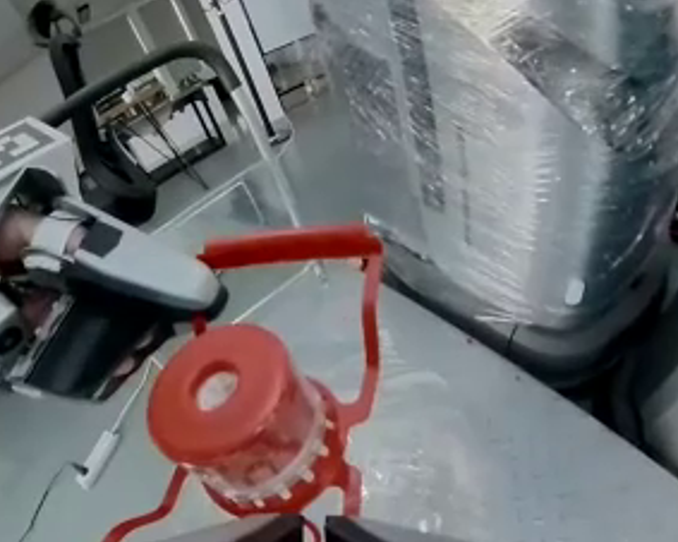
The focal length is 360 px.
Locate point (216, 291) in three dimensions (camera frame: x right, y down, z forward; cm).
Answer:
(-5.9, 0.9, 16.9)

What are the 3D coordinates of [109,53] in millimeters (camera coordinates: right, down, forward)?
(-3672, -3775, 5172)

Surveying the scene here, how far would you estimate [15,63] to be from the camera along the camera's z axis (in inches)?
178.31

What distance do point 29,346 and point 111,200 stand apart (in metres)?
1.181

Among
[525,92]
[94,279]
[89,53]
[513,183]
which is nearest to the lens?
[94,279]

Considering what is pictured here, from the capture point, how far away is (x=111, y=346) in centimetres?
16.5

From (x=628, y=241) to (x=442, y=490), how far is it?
543mm

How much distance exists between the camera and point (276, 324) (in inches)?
39.39

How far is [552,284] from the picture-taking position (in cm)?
58.9

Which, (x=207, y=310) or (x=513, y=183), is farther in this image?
(x=513, y=183)

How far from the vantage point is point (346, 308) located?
0.989 m

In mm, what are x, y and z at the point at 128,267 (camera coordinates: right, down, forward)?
(-98, -5, 156)

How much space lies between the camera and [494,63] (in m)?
0.462

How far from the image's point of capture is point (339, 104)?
80.8 centimetres

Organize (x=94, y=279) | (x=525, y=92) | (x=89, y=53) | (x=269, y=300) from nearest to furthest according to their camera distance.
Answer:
(x=94, y=279) < (x=525, y=92) < (x=269, y=300) < (x=89, y=53)

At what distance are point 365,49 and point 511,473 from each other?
31.47 inches

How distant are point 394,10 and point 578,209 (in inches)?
15.96

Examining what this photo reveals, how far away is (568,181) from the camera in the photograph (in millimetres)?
486

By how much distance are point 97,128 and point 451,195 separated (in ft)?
3.747

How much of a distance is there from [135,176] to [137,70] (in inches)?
27.11

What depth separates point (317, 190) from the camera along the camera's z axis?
6.988 feet

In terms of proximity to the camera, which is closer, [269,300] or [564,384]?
[564,384]

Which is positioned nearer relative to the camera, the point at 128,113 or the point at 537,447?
the point at 537,447
